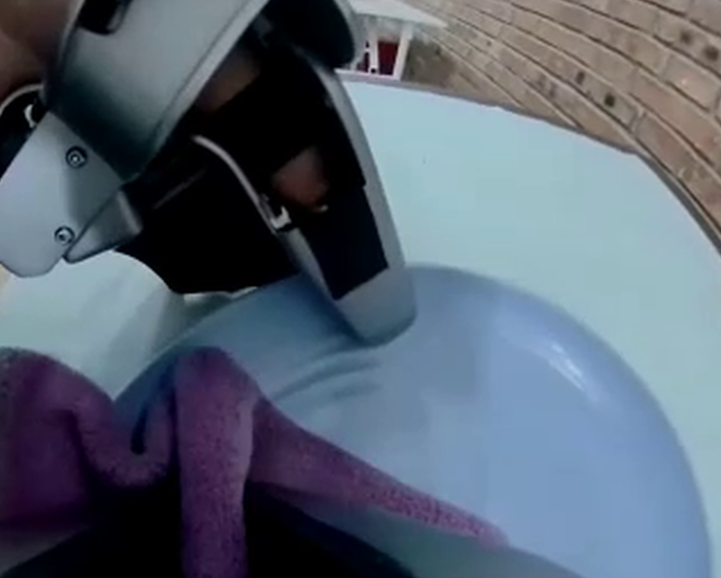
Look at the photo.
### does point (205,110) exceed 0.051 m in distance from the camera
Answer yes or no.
yes

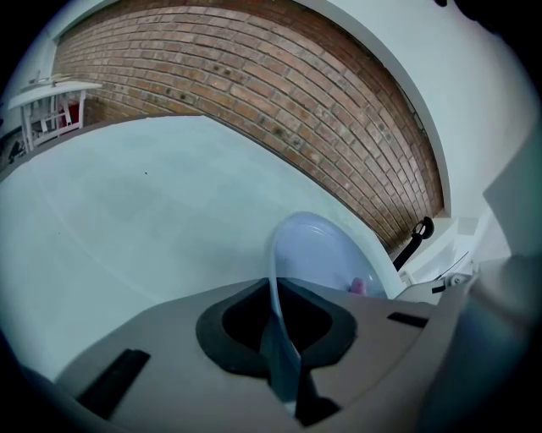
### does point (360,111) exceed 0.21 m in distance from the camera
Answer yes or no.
yes

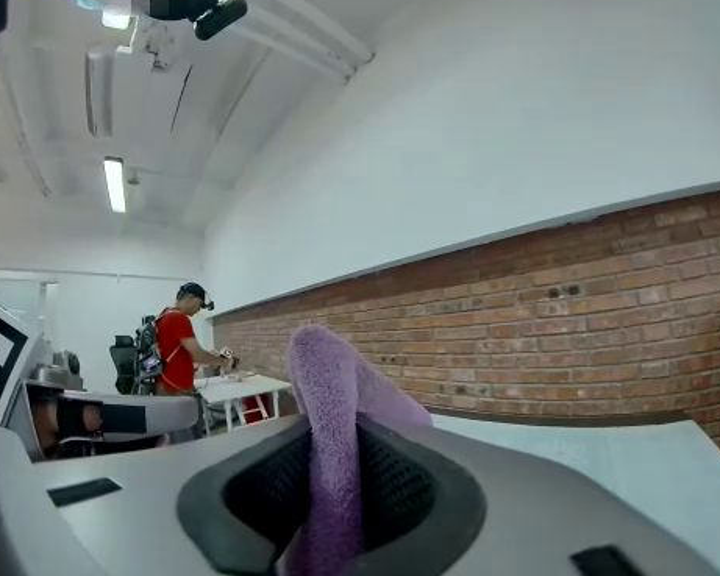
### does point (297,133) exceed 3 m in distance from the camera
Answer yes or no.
no

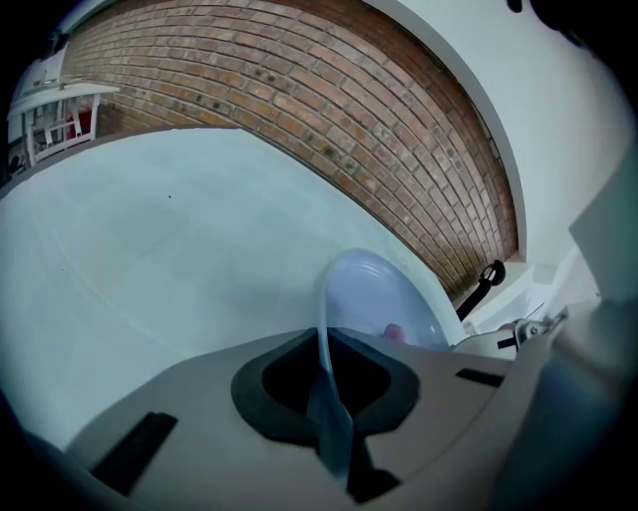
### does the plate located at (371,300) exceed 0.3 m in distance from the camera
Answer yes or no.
no

